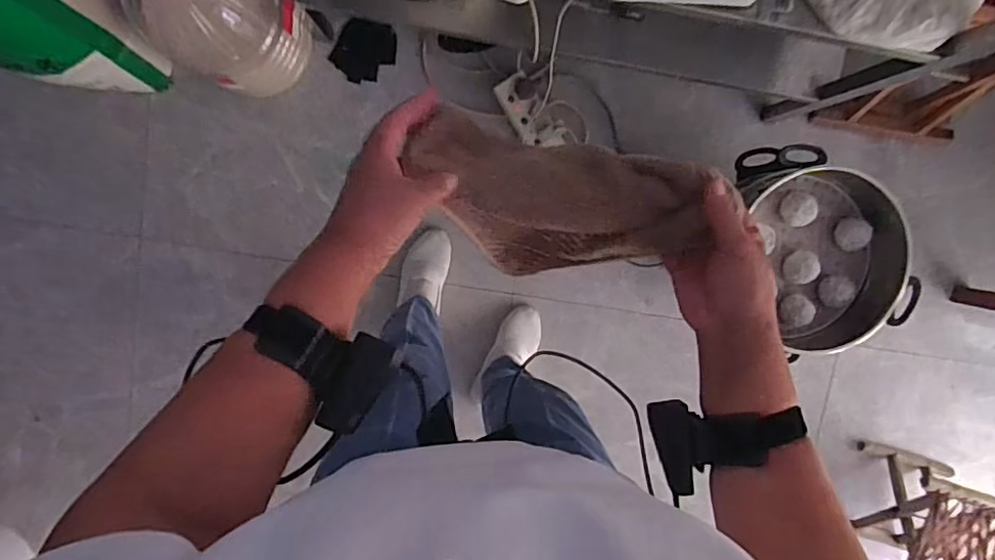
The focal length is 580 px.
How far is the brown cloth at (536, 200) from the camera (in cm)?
53.3
